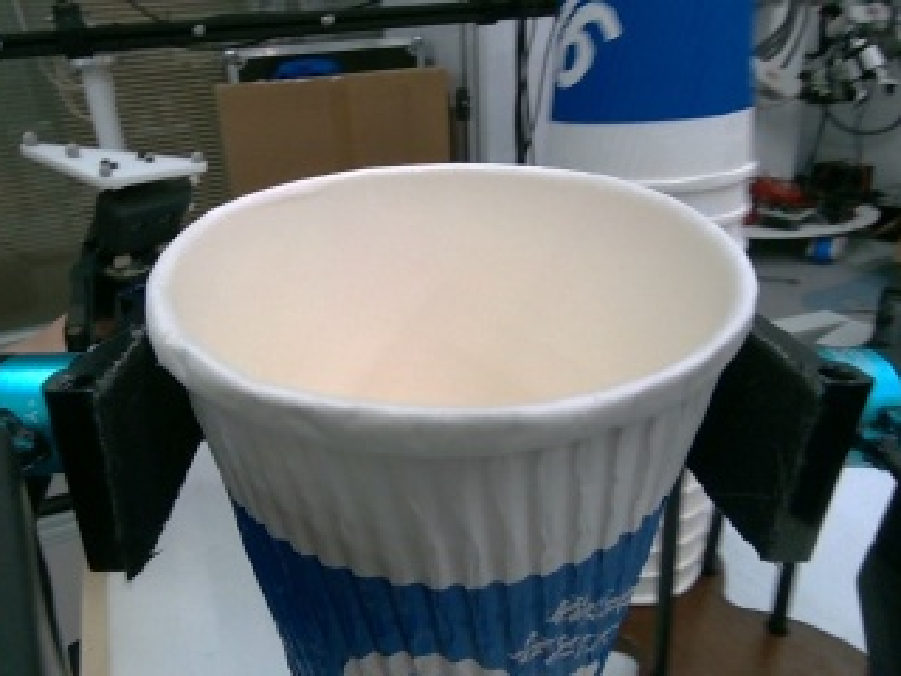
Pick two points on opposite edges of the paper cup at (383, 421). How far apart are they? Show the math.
Real span ≈ 5.5 cm
Opposite edges: (201, 421), (699, 421)
Span in pixels = 699 - 201 = 498 px
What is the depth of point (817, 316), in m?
1.700
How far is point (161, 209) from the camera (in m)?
0.317
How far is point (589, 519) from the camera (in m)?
0.062
